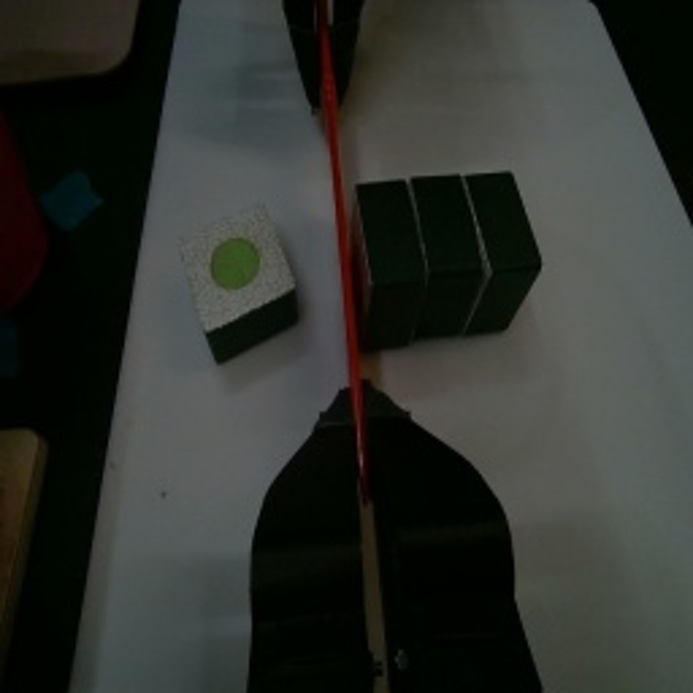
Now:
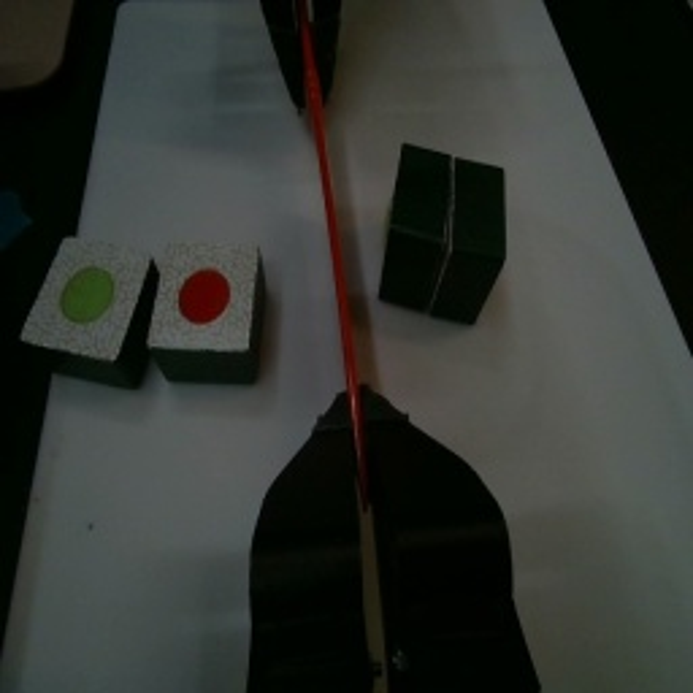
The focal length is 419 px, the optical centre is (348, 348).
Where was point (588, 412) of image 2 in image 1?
[658, 410]
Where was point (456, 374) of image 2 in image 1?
[522, 361]
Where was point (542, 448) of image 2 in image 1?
[611, 441]
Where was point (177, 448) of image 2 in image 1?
[244, 413]
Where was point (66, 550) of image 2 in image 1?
[137, 504]
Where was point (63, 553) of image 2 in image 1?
[135, 507]
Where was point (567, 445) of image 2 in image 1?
[636, 441]
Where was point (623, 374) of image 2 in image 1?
out of view
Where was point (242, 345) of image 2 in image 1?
moved
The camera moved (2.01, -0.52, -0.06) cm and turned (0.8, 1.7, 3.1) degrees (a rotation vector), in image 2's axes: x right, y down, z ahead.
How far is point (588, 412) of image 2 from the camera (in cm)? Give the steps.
Same point in image 1: (658, 410)
Lens distortion: small, but non-square pixels can throw off triangulation
Depth by eye: about 15.7 cm
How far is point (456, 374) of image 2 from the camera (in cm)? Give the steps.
Same point in image 1: (522, 361)
Lens distortion: small
With the camera's turn undone = (522, 361) rotated by (-0.8, -1.7, -3.1) degrees = (508, 358)
Shift in x = 508 - 456 = 52 px
Pixels from centre = 508 - 348 = 160 px
Depth = (focal length * move right - pixels from centre * move ahead) / shift = (419 * 2.01 - 160 * (-0.06)) / 52 = (842.19 - (-9.6)) / 52 = 851.79 / 52 = 16.4 cm
